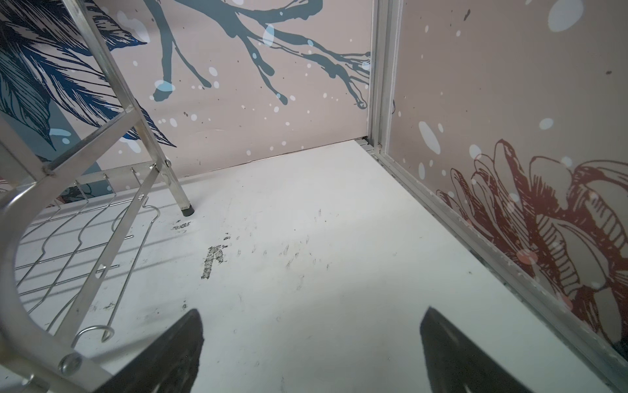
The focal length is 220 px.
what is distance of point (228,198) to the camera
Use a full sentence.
In this image, the depth of point (228,198) is roughly 36 cm.

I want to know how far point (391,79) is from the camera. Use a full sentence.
From the viewpoint of this photo, point (391,79) is 43 cm away.

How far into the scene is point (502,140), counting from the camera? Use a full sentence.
Looking through the camera, point (502,140) is about 26 cm away.

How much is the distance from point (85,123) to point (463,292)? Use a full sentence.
The distance from point (85,123) to point (463,292) is 61 cm.

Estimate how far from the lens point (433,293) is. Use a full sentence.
The camera is separated from point (433,293) by 21 cm.

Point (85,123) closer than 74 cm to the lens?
Yes

